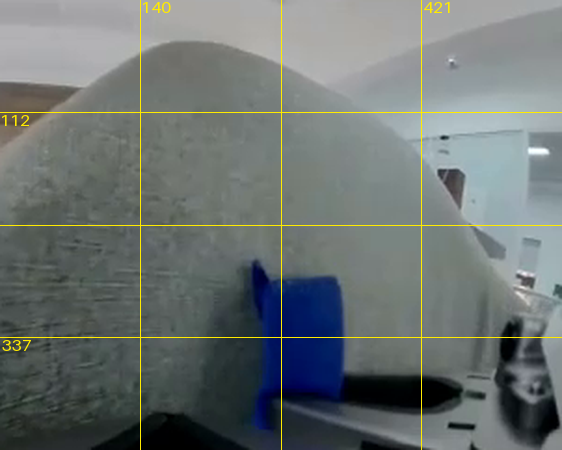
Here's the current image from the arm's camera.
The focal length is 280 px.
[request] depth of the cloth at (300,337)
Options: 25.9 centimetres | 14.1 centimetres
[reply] 14.1 centimetres
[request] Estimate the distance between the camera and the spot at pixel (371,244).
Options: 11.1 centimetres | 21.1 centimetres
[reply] 21.1 centimetres
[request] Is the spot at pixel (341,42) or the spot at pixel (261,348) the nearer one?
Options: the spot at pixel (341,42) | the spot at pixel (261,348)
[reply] the spot at pixel (261,348)
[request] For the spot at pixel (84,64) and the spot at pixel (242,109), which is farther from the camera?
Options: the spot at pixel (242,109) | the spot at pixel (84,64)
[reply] the spot at pixel (84,64)
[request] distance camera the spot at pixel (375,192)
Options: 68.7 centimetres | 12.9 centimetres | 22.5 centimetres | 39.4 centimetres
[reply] 22.5 centimetres
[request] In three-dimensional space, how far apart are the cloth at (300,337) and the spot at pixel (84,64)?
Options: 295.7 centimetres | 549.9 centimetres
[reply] 549.9 centimetres
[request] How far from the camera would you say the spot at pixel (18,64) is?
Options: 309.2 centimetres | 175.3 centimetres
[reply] 309.2 centimetres
